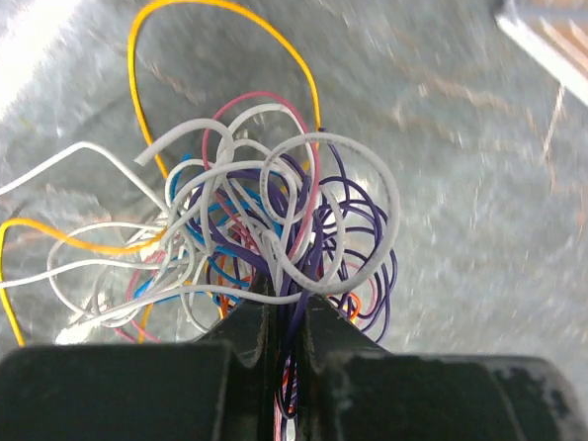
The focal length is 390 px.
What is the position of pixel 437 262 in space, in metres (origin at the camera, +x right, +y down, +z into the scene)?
(0.091, 0.027, 0.246)

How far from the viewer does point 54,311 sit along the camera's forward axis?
178 mm

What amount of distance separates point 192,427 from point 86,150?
0.146 m

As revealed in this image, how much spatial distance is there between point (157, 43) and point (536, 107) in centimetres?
19.3

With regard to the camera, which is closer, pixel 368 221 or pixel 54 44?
pixel 54 44

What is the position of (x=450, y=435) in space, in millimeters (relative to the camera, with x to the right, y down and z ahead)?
(12, 16, 29)

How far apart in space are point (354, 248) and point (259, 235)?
0.321 ft

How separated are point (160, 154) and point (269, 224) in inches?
2.53

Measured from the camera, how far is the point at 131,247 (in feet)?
0.566

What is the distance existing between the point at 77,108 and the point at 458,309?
26.5 cm

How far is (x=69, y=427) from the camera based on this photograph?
0.096ft

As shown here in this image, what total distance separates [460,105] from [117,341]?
0.211 m

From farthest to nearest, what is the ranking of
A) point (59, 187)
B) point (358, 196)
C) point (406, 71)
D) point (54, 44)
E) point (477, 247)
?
point (477, 247) → point (358, 196) → point (406, 71) → point (59, 187) → point (54, 44)

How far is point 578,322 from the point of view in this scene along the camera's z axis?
35.1cm

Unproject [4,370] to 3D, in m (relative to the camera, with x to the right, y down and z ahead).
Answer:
(-0.025, 0.013, 0.033)

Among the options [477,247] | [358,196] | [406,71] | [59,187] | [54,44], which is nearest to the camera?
[54,44]

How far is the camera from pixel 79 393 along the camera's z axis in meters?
0.031

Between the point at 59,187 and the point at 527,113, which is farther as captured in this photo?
the point at 527,113

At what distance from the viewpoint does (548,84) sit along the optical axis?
203 millimetres

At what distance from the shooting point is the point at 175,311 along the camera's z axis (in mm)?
200

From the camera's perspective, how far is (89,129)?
145 mm

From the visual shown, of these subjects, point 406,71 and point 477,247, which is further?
point 477,247

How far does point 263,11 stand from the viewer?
0.472 feet
